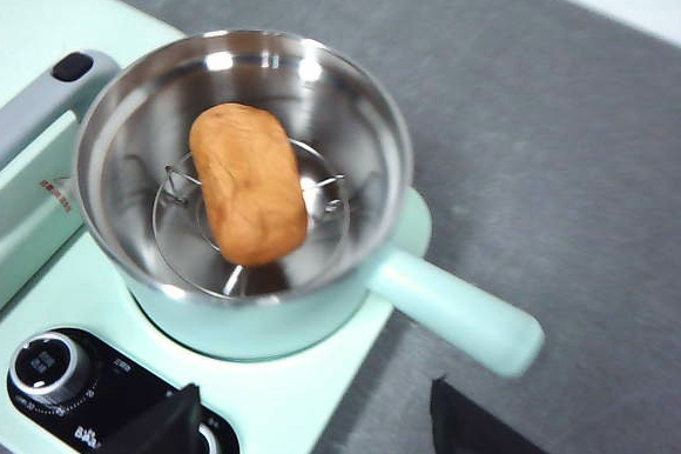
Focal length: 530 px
Could a parallel gripper set to 7 centimetres close around the potato? True or false?
Answer:
True
Please estimate the real-world length of the potato, taking its longest visible dimension. (Unit: centimetres) Reply in plain English.
Answer:
About 8.4 centimetres.
Depth to the potato, please. (Unit: centimetres) Reply in plain English.
Answer:
It's roughly 24.5 centimetres from the lens.
